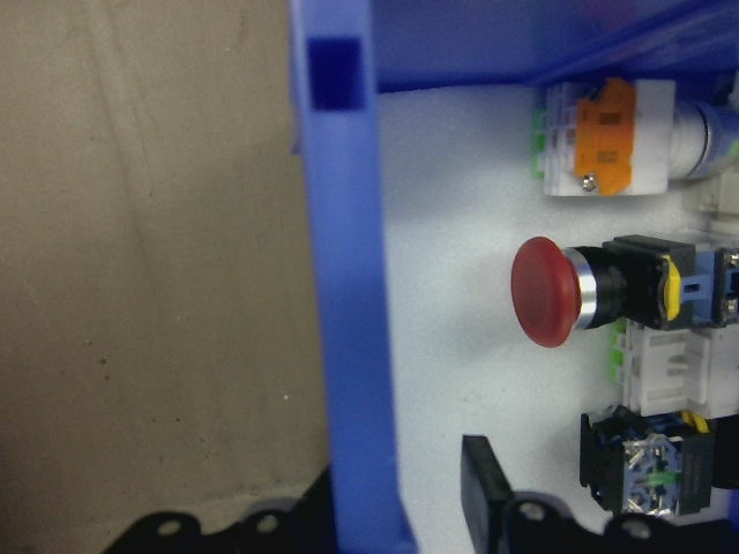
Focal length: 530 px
Relative to the camera, the spot at <72, 320> sits at a depth of 22.8 cm.
The distance between the lens and the red mushroom button near <552, 292> is 20.6 cm.
Going straight from the spot at <266, 229> to the spot at <198, 262> covers 3.2 cm.
From the viewpoint of this photo, the spot at <283, 358> is 24.0 cm away.
The estimated depth of the spot at <198, 262> from the camera is 22.9 cm.
From the lens, the spot at <263, 162> is about 22.4 cm away.
The direct distance between the spot at <19, 522> and the red mushroom button near <552, 292> works out to 25.6 cm.
